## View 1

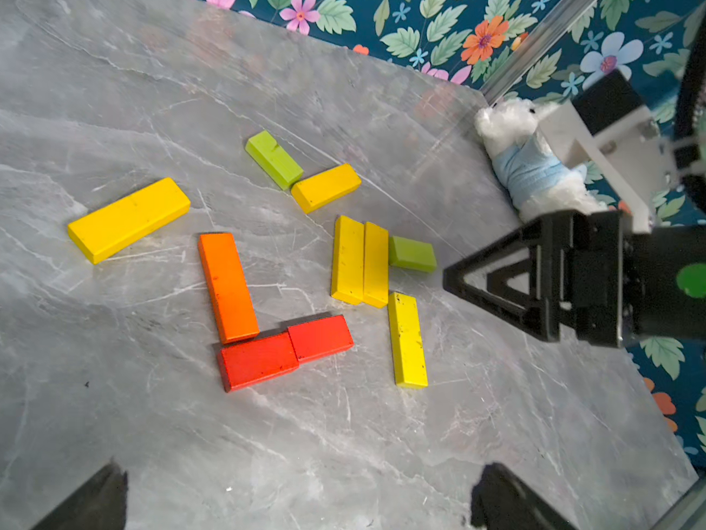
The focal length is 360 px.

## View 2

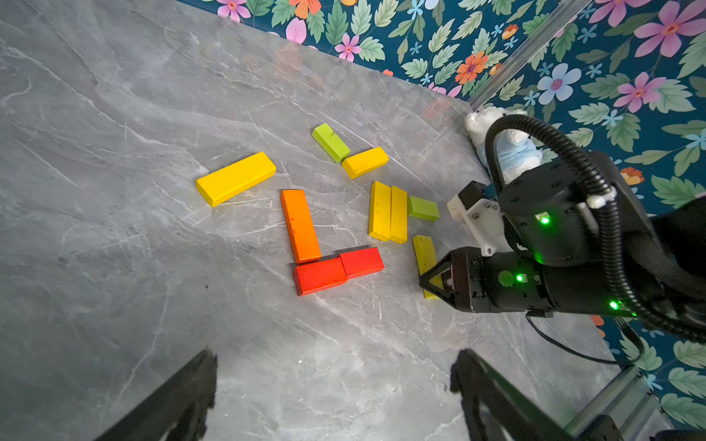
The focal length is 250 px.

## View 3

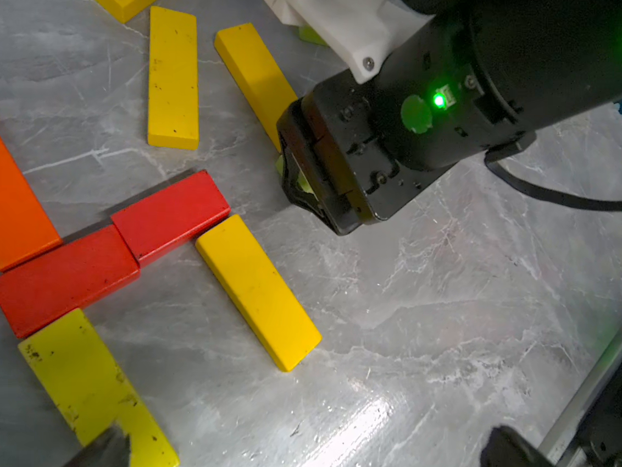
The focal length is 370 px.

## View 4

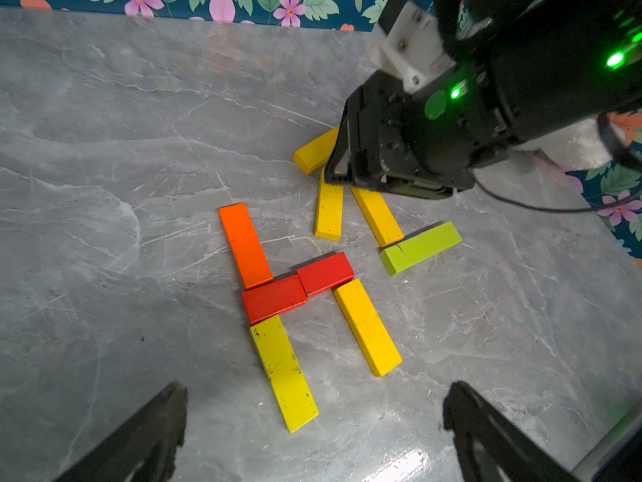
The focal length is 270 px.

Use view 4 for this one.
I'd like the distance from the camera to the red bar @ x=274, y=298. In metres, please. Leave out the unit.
0.265
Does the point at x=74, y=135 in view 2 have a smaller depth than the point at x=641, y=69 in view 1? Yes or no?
yes
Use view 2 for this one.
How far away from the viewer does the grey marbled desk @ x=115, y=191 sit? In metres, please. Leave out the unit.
0.241
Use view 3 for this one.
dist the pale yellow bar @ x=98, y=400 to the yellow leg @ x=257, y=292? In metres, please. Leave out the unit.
0.092
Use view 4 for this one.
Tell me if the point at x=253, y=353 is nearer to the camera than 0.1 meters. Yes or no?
no
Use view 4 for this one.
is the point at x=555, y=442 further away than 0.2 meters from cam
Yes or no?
yes
